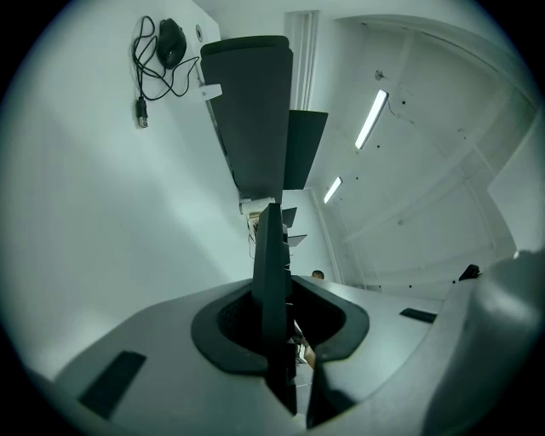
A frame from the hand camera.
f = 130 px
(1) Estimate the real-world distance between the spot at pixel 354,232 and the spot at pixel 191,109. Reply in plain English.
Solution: The straight-line distance between the spot at pixel 354,232 and the spot at pixel 191,109 is 436.4 cm.
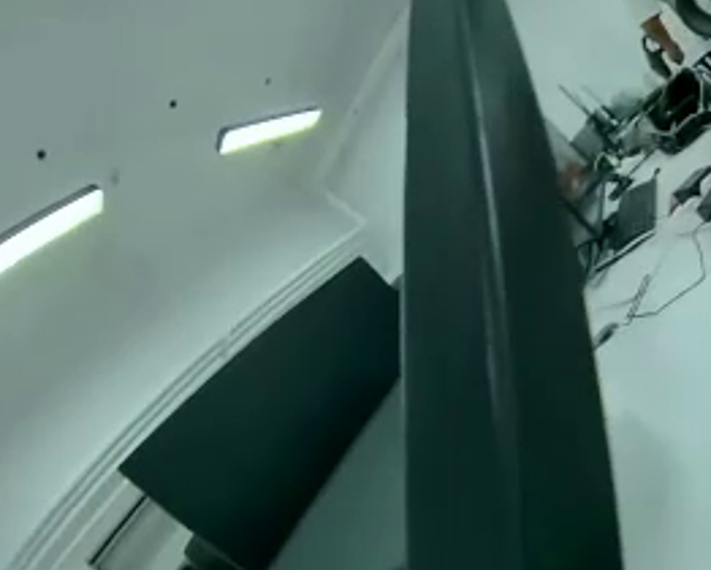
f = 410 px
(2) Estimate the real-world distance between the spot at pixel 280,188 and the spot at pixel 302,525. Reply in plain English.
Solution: The straight-line distance between the spot at pixel 280,188 and the spot at pixel 302,525 is 485.4 cm.
